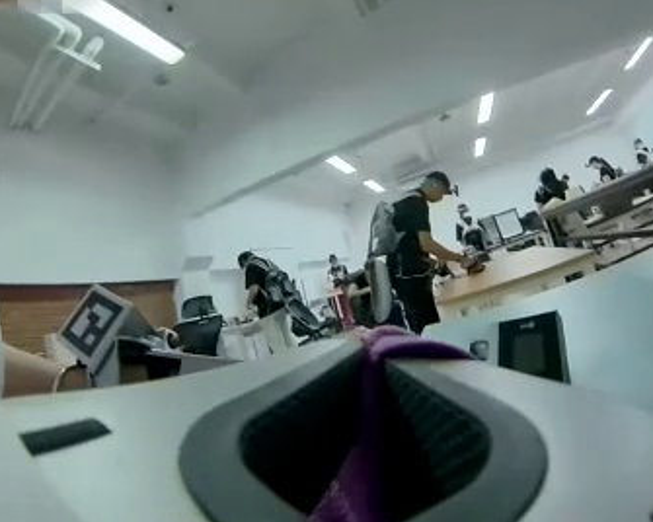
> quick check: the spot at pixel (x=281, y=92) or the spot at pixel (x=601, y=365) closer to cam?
The spot at pixel (x=601, y=365).
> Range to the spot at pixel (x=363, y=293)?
3.61 meters.
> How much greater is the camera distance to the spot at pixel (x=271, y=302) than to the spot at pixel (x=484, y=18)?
1.49 meters.
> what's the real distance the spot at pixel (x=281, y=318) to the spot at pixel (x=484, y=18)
3.68 meters.
